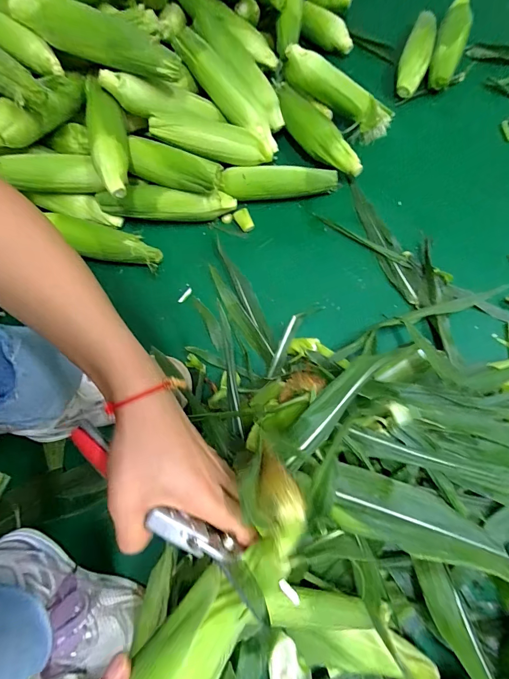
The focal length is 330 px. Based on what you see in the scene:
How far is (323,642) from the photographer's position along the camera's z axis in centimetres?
35.8

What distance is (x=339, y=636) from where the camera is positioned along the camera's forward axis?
0.355 meters

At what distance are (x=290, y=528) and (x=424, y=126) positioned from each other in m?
0.738

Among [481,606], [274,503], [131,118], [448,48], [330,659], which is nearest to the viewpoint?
[274,503]

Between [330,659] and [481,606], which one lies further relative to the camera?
[481,606]

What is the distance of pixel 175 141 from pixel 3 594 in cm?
59.0

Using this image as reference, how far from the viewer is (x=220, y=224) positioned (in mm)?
588

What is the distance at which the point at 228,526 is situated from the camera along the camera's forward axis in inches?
9.60

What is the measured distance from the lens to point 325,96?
1.919 ft

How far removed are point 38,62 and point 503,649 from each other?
3.119 feet

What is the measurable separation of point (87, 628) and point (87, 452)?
25.4 cm

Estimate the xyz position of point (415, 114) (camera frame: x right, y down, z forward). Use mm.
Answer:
(319, -446, 635)

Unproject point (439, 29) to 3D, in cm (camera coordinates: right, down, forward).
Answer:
(37.6, -63.0, 64.6)

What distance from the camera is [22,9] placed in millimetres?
453

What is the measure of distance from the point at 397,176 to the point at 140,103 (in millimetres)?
454

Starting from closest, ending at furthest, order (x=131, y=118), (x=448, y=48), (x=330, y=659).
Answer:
(x=330, y=659)
(x=131, y=118)
(x=448, y=48)

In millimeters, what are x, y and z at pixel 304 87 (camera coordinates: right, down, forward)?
(89, -454, 580)

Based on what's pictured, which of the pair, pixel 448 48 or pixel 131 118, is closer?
pixel 131 118

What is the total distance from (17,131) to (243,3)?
0.453m

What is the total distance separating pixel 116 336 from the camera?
24.0 cm

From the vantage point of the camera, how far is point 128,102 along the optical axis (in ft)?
1.651

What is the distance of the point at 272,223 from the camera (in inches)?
22.64

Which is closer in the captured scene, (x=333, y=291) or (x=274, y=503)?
(x=274, y=503)
